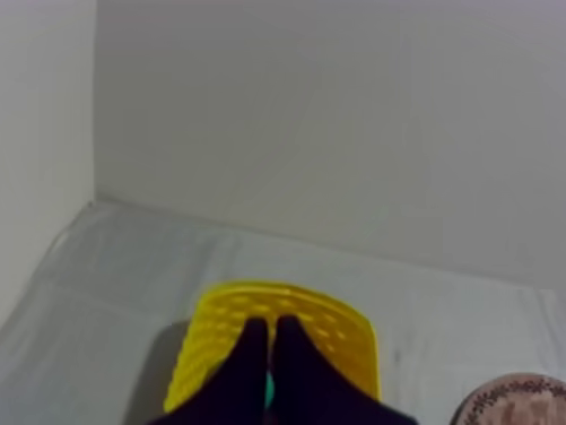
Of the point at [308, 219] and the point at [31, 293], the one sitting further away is the point at [308, 219].
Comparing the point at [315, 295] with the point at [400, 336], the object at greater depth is the point at [400, 336].
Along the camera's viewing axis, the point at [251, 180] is 67.2cm out.
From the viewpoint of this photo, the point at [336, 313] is 47.1cm away.
